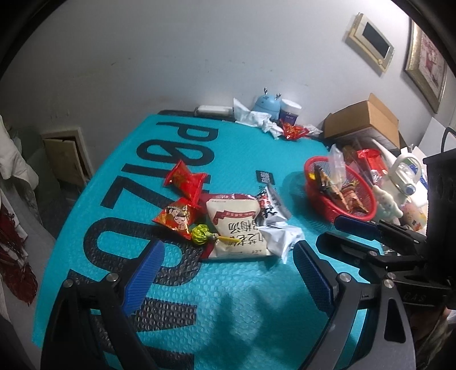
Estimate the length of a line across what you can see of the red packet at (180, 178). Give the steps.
Physical span ≈ 6.1 cm
Edges: (169, 172), (201, 190)
Span in pixels = √((201 − 169)² + (190 − 172)²) = 37 px
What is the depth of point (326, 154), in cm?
48.3
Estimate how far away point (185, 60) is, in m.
0.435
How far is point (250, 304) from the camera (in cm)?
17.7
